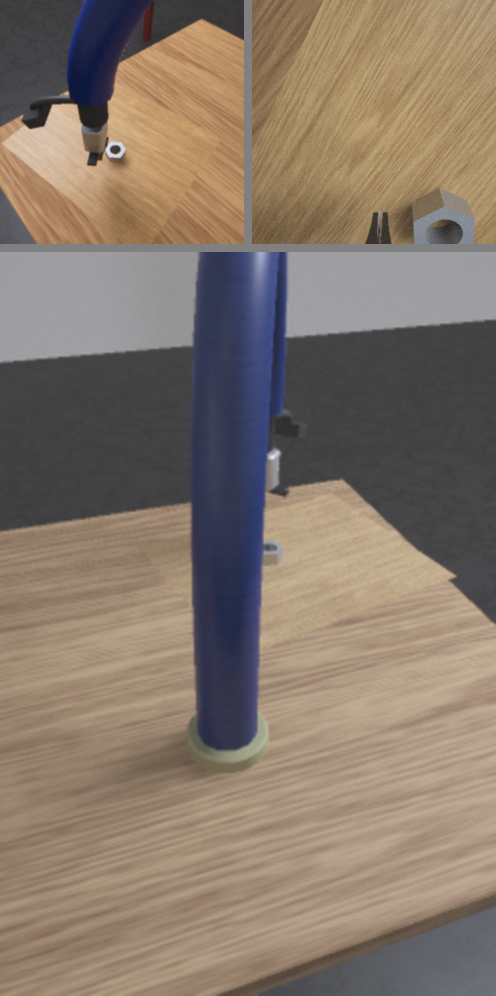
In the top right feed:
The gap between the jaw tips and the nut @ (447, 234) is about 6.7 centimetres.
